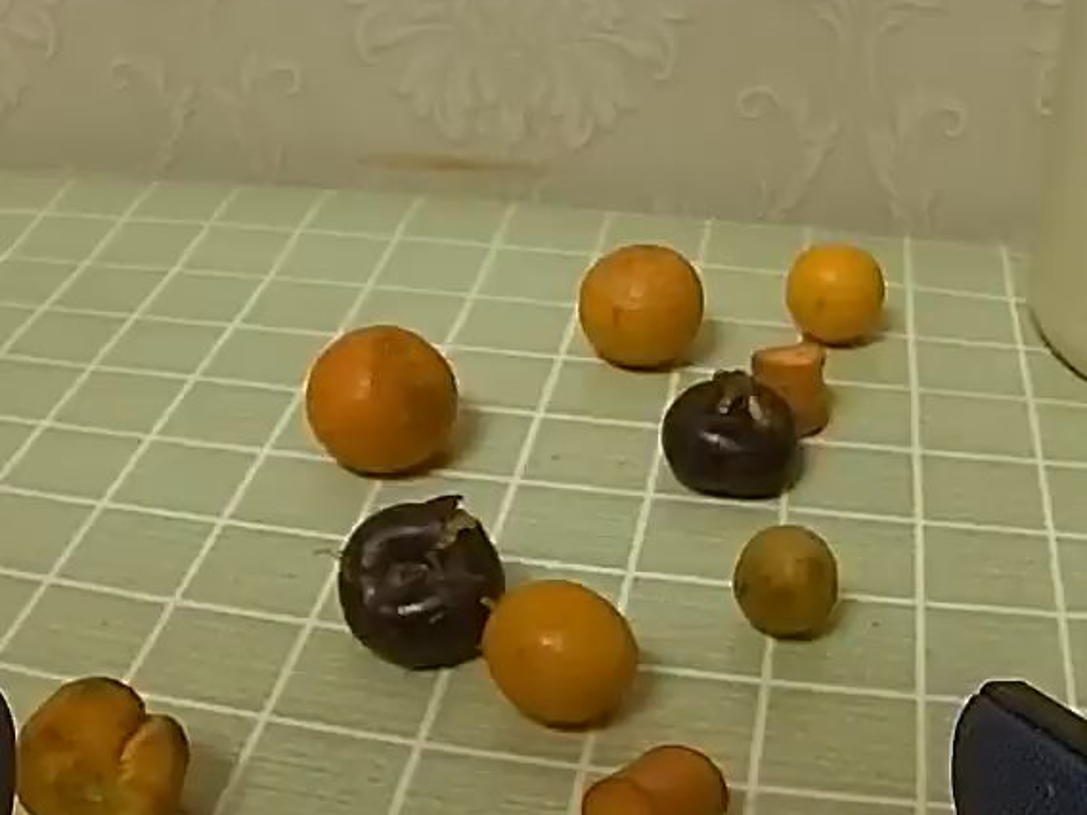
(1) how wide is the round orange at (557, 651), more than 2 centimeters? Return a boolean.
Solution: true
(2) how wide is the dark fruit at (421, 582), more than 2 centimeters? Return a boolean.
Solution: true
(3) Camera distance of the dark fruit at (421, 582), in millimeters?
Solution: about 327 millimeters
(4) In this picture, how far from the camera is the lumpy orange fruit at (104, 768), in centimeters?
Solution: about 26.9 centimeters
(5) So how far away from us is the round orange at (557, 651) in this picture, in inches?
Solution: about 11.9 inches
